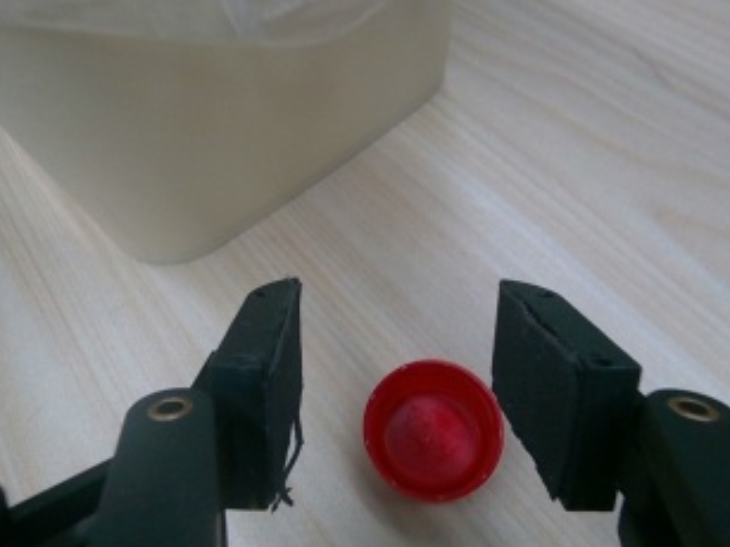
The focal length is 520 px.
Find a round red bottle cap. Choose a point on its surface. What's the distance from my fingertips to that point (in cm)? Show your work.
Where the fingertips would meet: at (394, 315), depth ≈ 11.2 cm
Round red bottle cap: at (433, 412), depth ≈ 13.0 cm
Forward = object depth - fingertip depth = 13.0 - 11.2 = 1.8 cm
Right of the fingertips ≈ 1.1 cm
Down from the fingertips ≈ 2.6 cm
Total distance = √(forward² + right² + down²) = √(1.8² + 1.1² + 2.6²) = 3.3 cm
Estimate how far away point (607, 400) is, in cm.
7.0
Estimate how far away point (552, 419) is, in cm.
7.6
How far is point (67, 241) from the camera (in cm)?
17.1
